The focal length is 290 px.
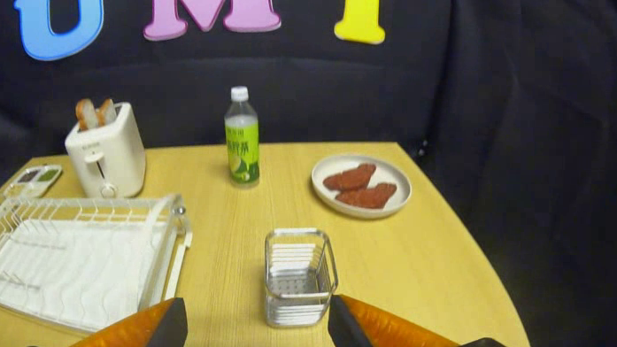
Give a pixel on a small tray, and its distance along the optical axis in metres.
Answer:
(34, 179), 0.488 metres

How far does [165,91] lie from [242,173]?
1.226 feet

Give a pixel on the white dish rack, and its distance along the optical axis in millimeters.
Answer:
(75, 257), 329 millimeters

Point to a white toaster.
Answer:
(107, 152)

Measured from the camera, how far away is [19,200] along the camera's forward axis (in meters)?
0.355

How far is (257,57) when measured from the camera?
0.677 meters

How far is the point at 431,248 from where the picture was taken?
1.415 ft

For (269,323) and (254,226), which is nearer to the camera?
(269,323)

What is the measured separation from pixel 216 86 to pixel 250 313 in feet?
2.030

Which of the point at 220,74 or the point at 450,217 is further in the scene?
the point at 220,74

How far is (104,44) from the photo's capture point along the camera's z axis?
53.4cm

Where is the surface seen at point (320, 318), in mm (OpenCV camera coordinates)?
(20, 186, 290)

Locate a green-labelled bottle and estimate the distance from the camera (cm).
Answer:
(242, 138), 47.9 cm

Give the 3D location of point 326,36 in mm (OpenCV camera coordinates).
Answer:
(62, -415, 692)

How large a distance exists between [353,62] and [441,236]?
22.34 inches

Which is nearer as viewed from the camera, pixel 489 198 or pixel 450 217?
pixel 450 217

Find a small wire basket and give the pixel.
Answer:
[296,275]

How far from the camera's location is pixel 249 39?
646 mm

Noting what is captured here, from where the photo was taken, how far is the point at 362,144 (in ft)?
2.446

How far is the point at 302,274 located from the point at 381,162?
35.0cm

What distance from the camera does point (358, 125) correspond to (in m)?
0.867

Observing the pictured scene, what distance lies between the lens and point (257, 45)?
2.165ft
